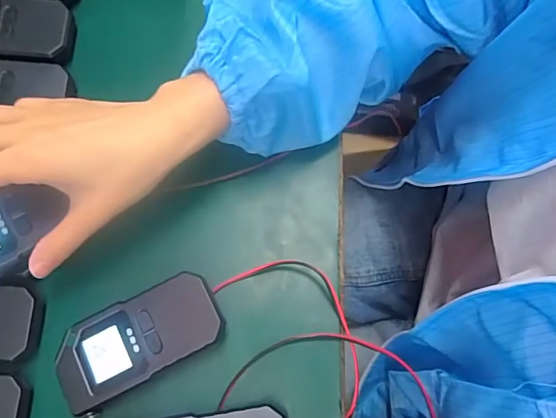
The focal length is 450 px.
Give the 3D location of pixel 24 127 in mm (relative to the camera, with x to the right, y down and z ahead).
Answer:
(-158, -49, 282)

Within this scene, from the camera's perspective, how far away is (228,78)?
0.296m

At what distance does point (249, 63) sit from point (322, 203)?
0.392 feet

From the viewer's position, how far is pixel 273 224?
0.349 metres

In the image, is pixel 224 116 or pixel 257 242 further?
pixel 257 242

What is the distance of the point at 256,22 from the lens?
12.95 inches

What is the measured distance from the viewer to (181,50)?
17.23 inches

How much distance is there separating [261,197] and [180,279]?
0.311 feet

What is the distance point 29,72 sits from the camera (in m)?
0.365

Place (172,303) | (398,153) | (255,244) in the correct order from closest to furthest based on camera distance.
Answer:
(172,303), (255,244), (398,153)

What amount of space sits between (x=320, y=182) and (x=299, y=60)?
3.73 inches

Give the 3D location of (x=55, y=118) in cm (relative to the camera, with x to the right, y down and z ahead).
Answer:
(-14.0, -5.5, 28.7)

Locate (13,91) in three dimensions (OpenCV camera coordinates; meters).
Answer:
(-0.208, -0.090, 0.361)

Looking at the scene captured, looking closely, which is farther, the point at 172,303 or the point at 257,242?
the point at 257,242

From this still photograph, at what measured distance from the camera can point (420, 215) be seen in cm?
50.4

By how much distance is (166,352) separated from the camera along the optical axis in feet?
0.942

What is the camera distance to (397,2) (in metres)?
0.328

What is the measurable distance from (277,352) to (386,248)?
21.3cm

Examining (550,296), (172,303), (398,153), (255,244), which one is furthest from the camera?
(398,153)

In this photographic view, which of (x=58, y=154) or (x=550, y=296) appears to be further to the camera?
(x=58, y=154)

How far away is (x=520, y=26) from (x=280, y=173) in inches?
6.98

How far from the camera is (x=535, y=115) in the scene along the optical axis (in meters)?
0.284

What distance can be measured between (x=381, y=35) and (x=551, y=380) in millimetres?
233
